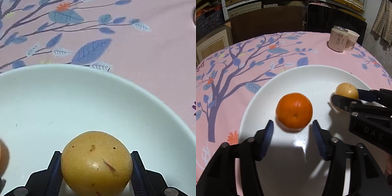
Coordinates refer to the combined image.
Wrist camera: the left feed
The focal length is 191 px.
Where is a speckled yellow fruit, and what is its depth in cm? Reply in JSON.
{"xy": [96, 165], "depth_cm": 9.6}
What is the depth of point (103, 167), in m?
0.10
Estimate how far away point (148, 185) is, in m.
0.09
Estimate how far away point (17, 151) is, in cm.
14.7
